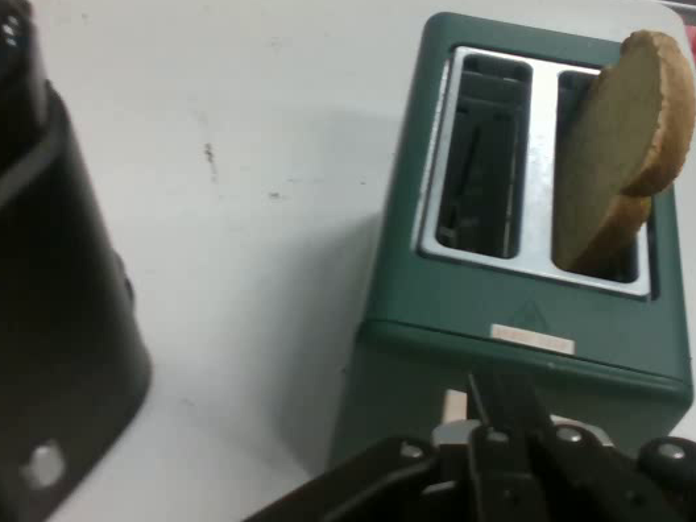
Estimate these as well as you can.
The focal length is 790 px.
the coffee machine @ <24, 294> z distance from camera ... 29.6 cm
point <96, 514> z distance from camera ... 38.9 cm
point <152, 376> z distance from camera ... 44.2 cm
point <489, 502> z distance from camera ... 11.1 cm
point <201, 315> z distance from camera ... 47.2 cm
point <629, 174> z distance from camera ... 31.8 cm
